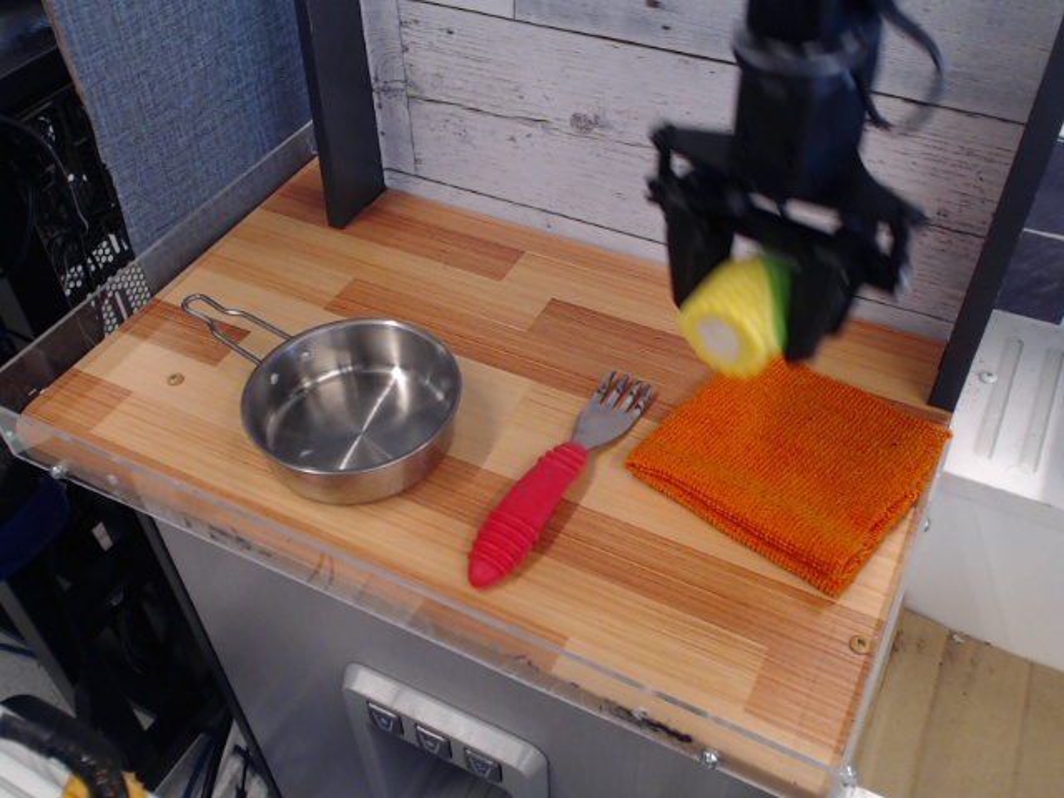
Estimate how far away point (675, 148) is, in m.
0.365
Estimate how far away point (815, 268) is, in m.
0.343
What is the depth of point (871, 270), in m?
0.340
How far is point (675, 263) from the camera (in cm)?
38.5
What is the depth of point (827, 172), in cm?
34.7
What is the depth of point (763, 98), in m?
0.326
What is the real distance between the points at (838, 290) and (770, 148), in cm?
5.3
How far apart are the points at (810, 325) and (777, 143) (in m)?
0.066
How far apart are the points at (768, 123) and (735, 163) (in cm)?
2.1
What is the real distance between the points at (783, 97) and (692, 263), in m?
0.077
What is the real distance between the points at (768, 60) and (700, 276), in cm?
9.6
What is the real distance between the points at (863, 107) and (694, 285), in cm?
8.6
